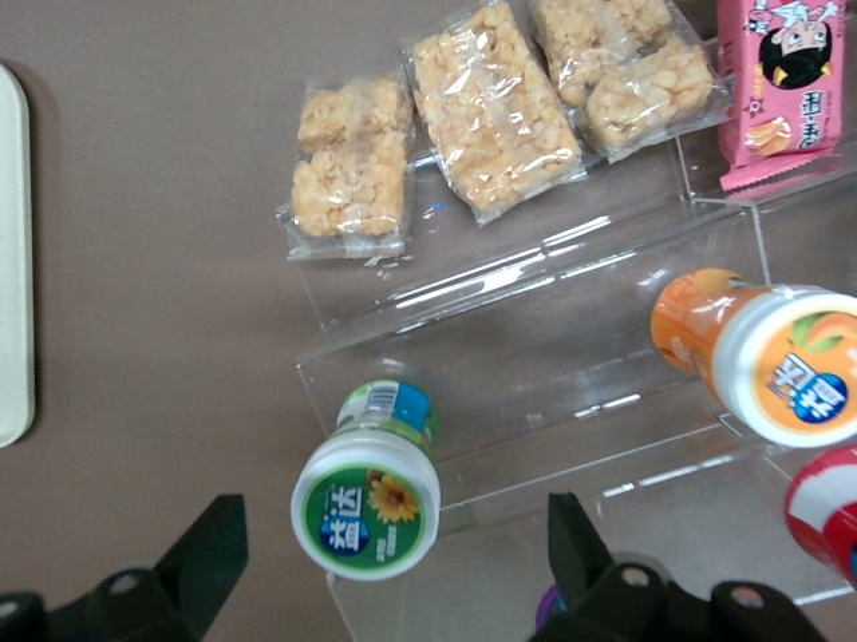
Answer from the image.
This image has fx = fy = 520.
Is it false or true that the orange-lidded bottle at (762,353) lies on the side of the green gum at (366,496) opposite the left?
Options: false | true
true
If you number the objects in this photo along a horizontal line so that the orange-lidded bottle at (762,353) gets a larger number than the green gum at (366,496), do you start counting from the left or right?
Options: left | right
left
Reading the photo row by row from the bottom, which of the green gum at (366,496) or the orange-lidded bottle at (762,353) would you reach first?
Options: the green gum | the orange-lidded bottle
the green gum
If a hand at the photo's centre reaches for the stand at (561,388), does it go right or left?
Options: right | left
right
